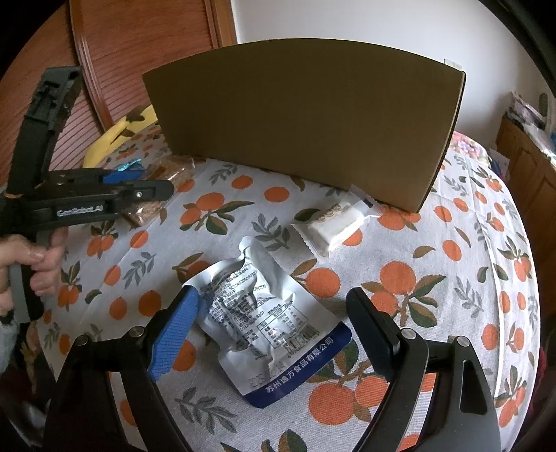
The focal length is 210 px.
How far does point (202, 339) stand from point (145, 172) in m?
0.182

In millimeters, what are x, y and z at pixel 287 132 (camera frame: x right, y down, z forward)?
(12, -79, 160)

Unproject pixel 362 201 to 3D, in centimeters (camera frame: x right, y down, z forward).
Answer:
(6.8, -2.2, 15.1)

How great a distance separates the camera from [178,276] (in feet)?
0.460

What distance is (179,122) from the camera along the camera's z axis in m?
0.207

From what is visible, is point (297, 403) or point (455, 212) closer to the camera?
point (297, 403)

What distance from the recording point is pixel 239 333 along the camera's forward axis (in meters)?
0.101

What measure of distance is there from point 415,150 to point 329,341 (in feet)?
0.432

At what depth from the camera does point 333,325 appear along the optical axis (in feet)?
0.328

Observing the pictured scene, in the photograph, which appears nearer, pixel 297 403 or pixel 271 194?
pixel 297 403

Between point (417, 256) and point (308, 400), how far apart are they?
12.0 centimetres

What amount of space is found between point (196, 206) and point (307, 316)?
13.6 centimetres

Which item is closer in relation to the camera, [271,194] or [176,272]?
[176,272]

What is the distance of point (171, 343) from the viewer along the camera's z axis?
76 millimetres

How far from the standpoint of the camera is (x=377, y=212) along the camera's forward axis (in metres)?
0.148

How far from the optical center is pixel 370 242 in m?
0.143

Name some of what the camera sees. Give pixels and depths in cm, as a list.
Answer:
- counter [452, 278]: 11.3 cm
- silver foil pouch [268, 323]: 10.0 cm

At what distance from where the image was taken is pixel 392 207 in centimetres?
16.2
